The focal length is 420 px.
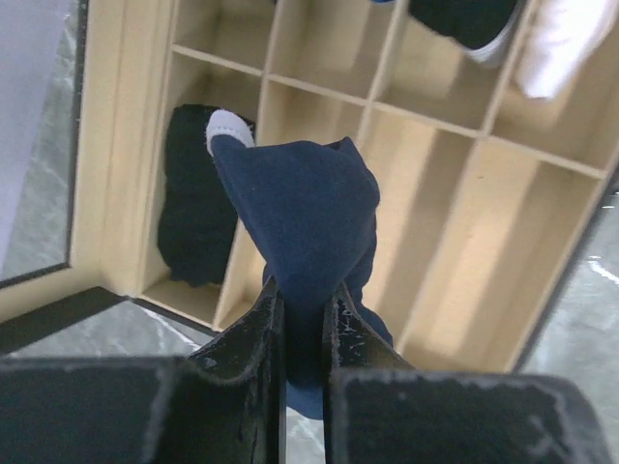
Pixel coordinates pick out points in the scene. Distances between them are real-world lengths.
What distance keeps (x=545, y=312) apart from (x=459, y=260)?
61 millimetres

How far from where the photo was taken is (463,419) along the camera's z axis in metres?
0.031

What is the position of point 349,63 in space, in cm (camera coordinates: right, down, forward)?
(2.4, -10.1, 24.9)

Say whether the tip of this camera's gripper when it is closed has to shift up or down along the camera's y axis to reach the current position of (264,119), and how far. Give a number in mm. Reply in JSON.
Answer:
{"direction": "up", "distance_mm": 80}

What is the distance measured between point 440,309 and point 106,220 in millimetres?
225

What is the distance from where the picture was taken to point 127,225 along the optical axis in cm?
27.4

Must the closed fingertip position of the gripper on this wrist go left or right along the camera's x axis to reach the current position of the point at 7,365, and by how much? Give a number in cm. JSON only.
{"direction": "left", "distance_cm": 2.6}

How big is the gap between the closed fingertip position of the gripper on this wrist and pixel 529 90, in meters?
0.133

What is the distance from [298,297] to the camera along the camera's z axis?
11.4cm

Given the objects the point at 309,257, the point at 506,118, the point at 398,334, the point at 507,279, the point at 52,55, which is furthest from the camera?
the point at 52,55

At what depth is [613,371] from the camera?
9.94 inches

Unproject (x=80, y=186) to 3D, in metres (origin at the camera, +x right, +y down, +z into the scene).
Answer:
(-0.137, -0.028, 0.256)

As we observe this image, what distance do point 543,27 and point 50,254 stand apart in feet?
1.294

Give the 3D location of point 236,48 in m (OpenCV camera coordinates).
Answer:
(-0.046, -0.116, 0.267)

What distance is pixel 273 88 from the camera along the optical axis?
23.0 cm

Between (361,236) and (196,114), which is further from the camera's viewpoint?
(196,114)

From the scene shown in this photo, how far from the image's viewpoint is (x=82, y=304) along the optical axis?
0.271m

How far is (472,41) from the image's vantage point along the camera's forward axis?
0.195m

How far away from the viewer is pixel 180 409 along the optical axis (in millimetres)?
33

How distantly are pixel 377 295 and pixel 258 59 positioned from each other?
0.172 metres

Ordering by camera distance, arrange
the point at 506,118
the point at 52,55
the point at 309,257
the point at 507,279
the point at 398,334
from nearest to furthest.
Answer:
the point at 309,257 < the point at 506,118 < the point at 507,279 < the point at 398,334 < the point at 52,55

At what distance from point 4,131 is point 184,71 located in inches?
7.00

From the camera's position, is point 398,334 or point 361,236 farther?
point 398,334

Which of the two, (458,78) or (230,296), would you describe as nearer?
(458,78)

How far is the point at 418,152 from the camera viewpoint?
0.823 ft

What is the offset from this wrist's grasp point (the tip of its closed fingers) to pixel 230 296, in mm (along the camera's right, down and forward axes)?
(-52, 23, 124)

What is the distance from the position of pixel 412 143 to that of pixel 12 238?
0.355m
